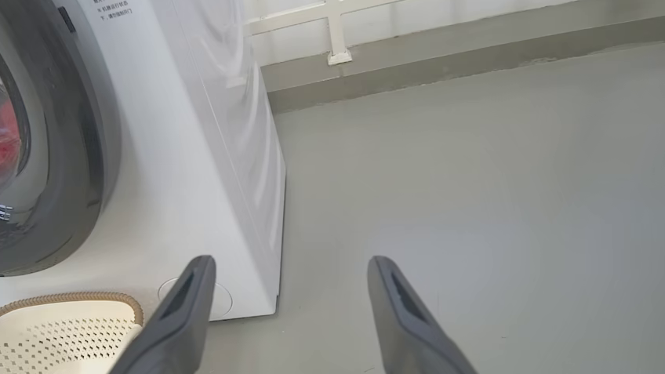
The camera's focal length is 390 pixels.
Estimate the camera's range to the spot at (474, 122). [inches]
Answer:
I'd say 35.2 inches.
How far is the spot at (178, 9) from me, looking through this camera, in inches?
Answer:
Its depth is about 13.7 inches.
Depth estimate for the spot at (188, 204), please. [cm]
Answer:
Roughly 41.6 centimetres.
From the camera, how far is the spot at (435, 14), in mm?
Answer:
The spot at (435, 14) sits about 1163 millimetres away.
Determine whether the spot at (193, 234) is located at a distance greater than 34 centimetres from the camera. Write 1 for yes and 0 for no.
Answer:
1
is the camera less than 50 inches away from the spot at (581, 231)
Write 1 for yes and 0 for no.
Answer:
1
